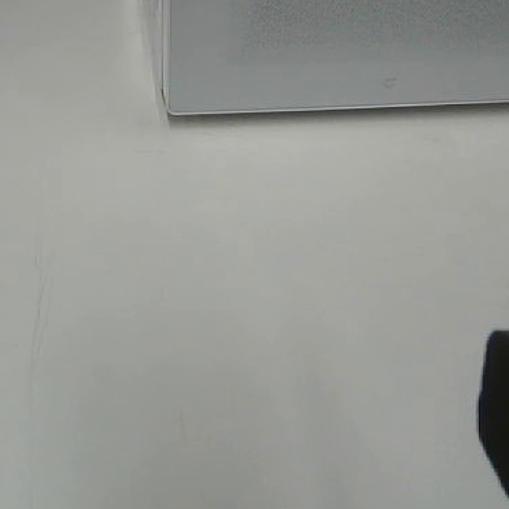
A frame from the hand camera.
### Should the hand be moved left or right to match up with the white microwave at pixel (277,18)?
right

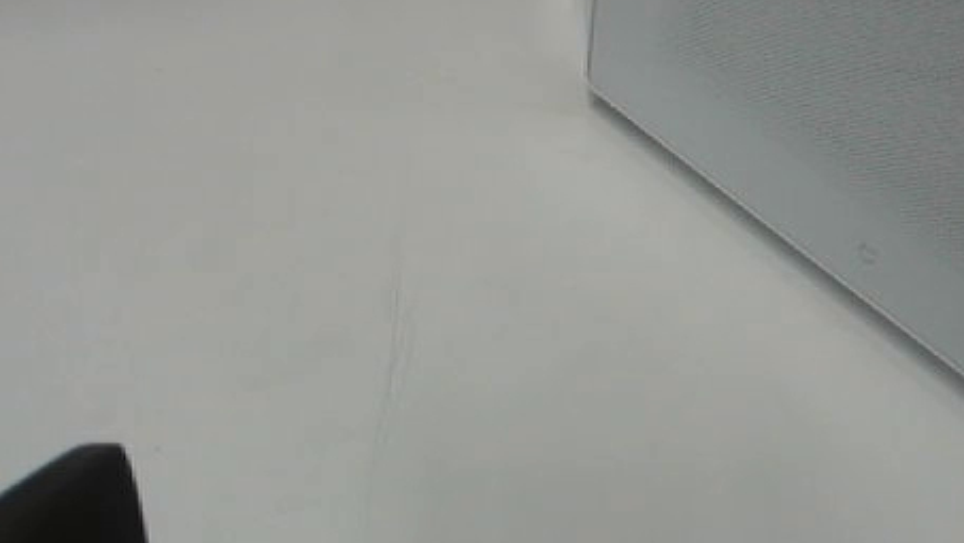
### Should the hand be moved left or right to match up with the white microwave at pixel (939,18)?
right

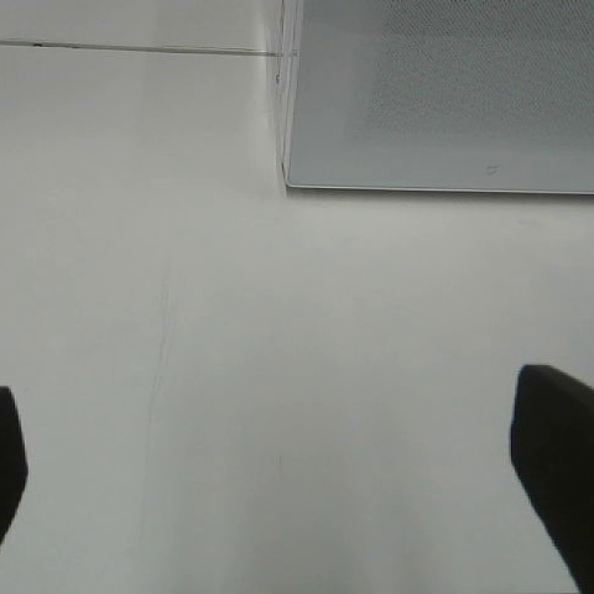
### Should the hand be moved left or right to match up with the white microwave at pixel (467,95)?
right

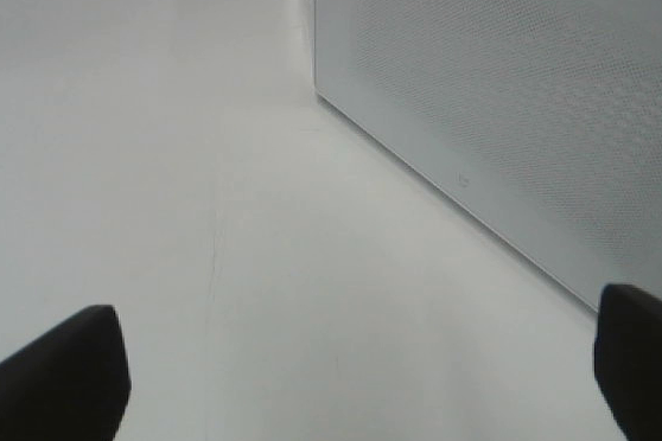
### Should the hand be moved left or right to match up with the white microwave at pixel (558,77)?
right

